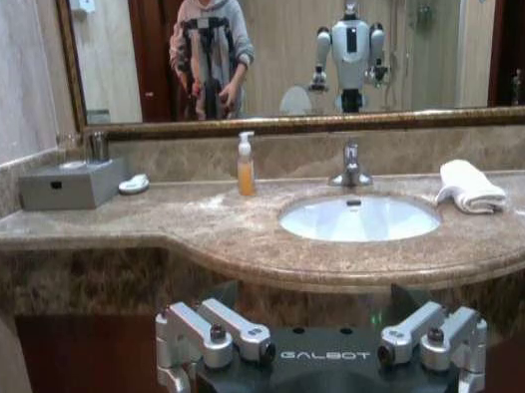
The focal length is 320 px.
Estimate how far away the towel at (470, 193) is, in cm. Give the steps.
Real size: about 10.8 cm
Opposite edges: (467, 213), (476, 168)
Size in pixels = sqrt((476 - 467)^2 + (213 - 168)^2) = 46 px
Depth = focal length * real size / size in pixels = 320 * 10.8 / 46 = 75.1 cm
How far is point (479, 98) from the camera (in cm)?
197.0
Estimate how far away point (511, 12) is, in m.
1.77
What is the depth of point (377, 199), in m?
0.93
